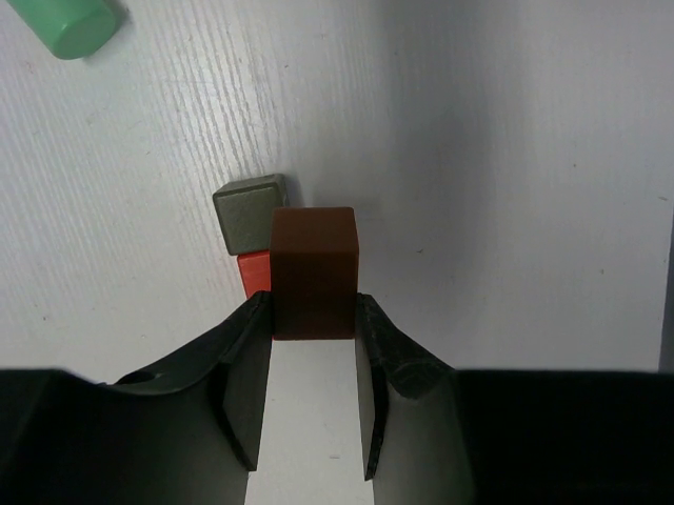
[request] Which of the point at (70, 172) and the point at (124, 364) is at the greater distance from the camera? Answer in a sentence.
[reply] Between the point at (70, 172) and the point at (124, 364), the object deeper in the scene is the point at (124, 364).
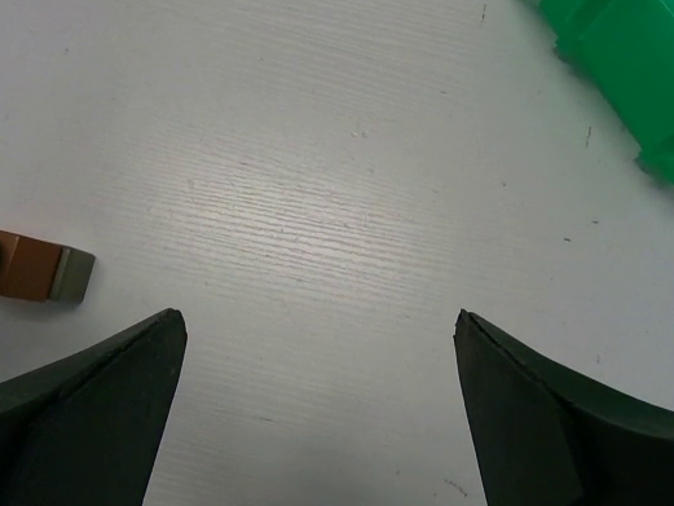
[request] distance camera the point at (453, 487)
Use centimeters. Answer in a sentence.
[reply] The point at (453, 487) is at a depth of 28.1 centimeters.
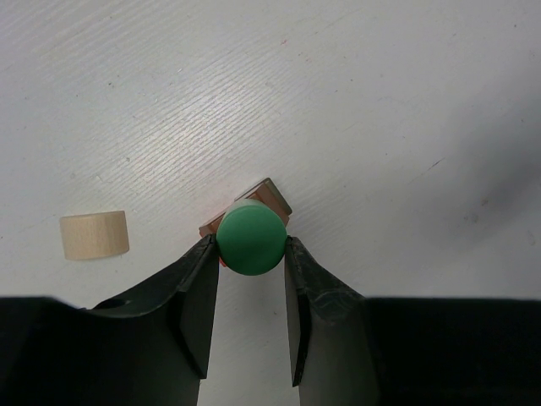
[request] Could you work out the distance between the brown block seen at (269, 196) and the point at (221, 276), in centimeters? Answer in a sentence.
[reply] In the real scene, the brown block seen at (269, 196) and the point at (221, 276) are separated by 7.8 centimeters, point to point.
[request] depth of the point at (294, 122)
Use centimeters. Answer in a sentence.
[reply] Looking through the camera, the point at (294, 122) is about 24.7 centimeters away.
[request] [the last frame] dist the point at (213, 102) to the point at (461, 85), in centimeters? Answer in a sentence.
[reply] The point at (213, 102) and the point at (461, 85) are 19.3 centimeters apart.
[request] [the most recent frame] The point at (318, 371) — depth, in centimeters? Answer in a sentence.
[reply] Seen from the camera, the point at (318, 371) lies at a depth of 6.5 centimeters.
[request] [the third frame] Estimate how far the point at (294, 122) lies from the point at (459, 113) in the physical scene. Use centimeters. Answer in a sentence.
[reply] Measured point to point, the point at (459, 113) and the point at (294, 122) are 13.1 centimeters apart.
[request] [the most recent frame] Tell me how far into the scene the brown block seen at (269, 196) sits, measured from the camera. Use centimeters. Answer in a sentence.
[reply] Seen from the camera, the brown block seen at (269, 196) lies at a depth of 21.3 centimeters.
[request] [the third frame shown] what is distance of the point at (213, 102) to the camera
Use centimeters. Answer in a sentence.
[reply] From where the picture was taken, the point at (213, 102) is about 24.1 centimeters away.
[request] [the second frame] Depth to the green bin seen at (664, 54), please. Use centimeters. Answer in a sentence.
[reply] The camera is separated from the green bin seen at (664, 54) by 26.7 centimeters.
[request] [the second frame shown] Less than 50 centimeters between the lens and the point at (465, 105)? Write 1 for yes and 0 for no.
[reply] 1
